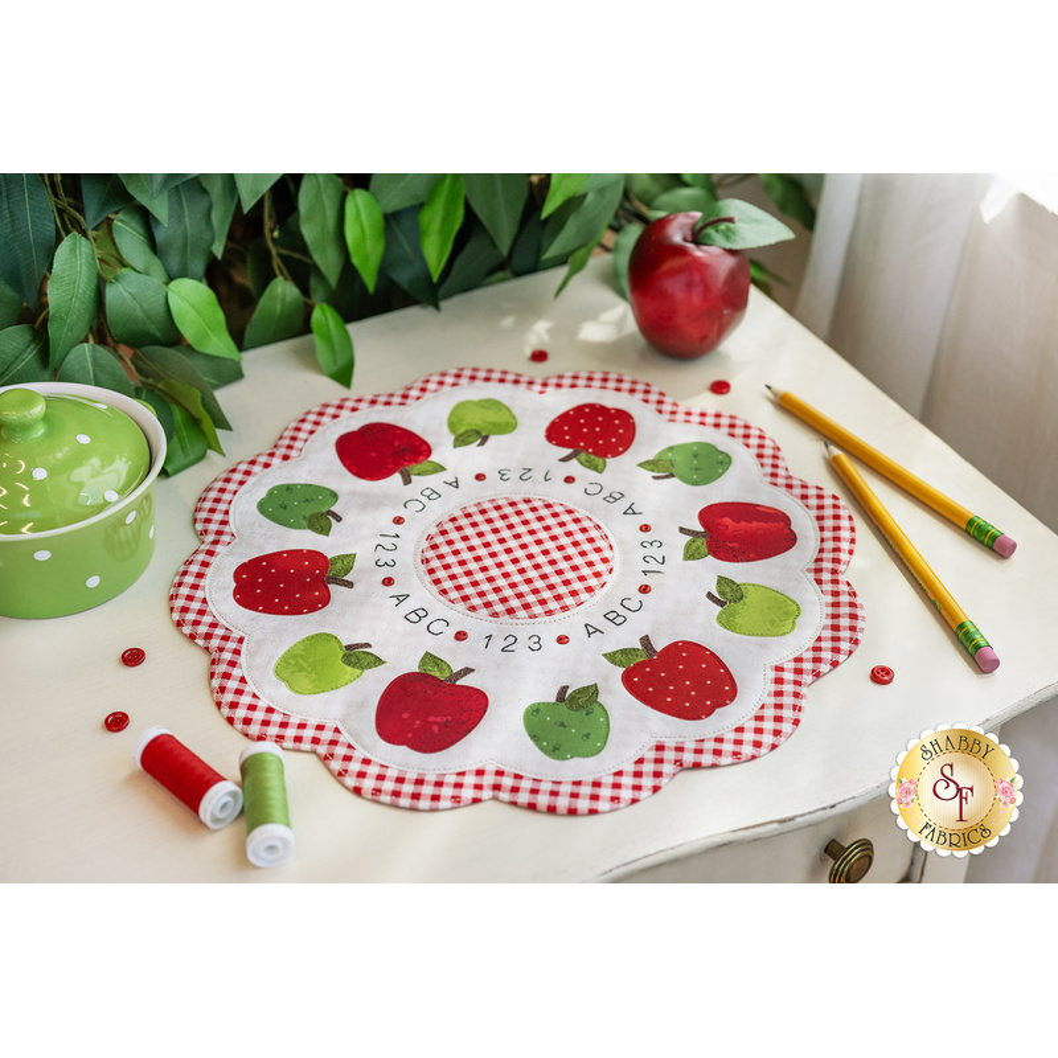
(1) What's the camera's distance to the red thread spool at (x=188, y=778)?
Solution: 71.9 centimeters
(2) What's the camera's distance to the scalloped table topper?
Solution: 81.5 centimeters
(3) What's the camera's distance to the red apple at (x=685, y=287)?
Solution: 92.9 centimeters
